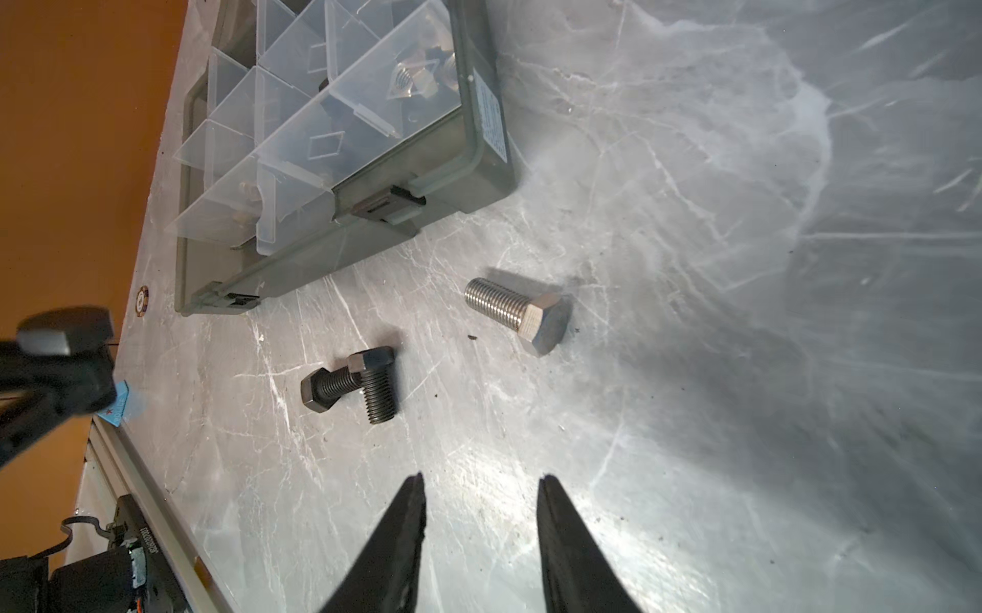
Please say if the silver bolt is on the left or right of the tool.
I'd say right.
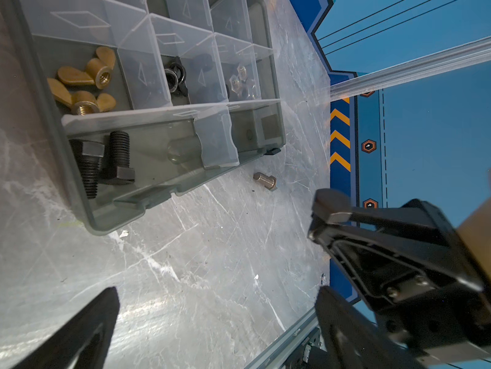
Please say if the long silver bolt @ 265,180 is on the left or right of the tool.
I'd say right.
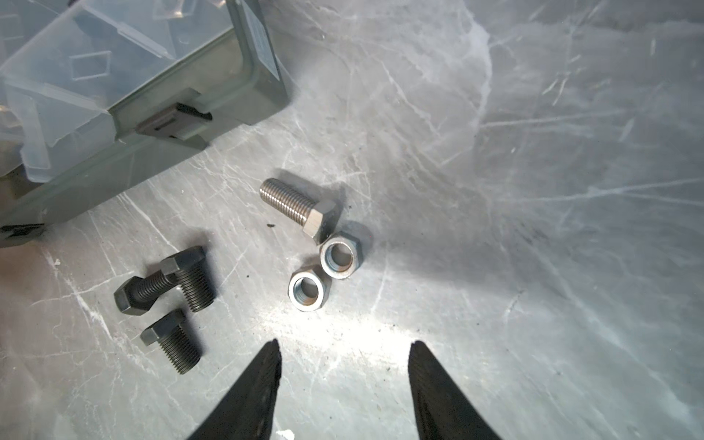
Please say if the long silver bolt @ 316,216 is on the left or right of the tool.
I'd say left.
